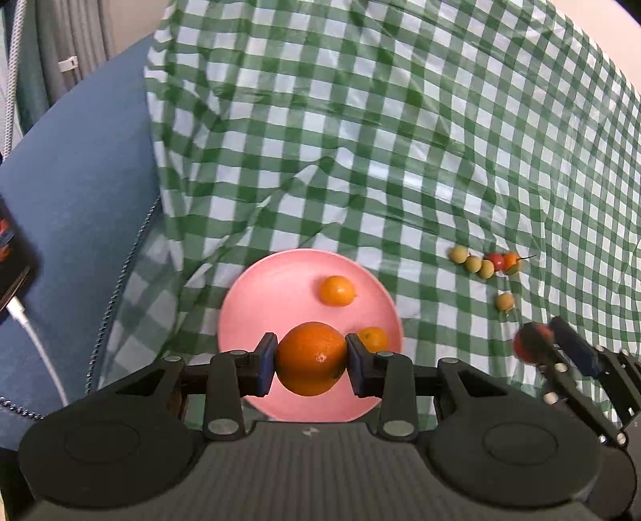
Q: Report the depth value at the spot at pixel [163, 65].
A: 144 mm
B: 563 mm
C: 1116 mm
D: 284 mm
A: D: 284 mm
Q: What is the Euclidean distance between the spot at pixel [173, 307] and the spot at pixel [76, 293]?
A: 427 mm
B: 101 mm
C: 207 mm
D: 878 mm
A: B: 101 mm
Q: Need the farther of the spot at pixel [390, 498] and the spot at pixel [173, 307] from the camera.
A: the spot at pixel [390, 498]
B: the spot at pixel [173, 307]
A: B: the spot at pixel [173, 307]
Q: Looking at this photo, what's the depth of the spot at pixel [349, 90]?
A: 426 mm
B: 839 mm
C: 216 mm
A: A: 426 mm
